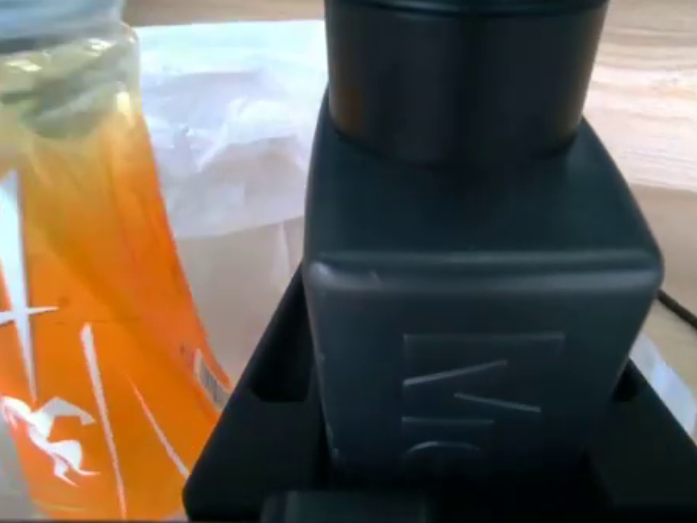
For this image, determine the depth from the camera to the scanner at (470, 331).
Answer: The scanner at (470, 331) sits about 5.3 cm away.
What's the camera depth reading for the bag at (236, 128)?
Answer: Around 21.2 cm.
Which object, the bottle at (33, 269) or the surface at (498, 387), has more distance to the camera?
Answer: The bottle at (33, 269) is further.
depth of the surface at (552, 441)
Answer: Depth: 6.6 cm.
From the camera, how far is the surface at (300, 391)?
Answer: About 8.4 cm from the camera.
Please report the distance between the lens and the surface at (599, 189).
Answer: Maybe 5.5 cm.
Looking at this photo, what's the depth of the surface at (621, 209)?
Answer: Maybe 5.3 cm.
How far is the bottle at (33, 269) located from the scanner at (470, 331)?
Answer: Straight line: 10.3 cm.
